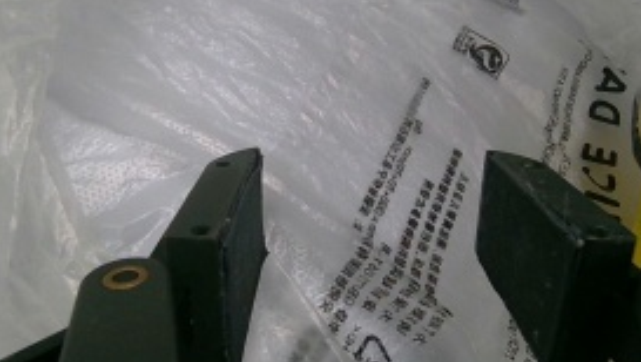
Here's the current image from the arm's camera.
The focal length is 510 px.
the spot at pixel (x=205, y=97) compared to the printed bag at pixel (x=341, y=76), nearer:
the spot at pixel (x=205, y=97)
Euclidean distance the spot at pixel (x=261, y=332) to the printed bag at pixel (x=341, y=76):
8.4 centimetres
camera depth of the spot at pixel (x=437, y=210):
15.4 centimetres
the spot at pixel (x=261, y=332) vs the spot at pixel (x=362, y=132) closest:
the spot at pixel (x=261, y=332)
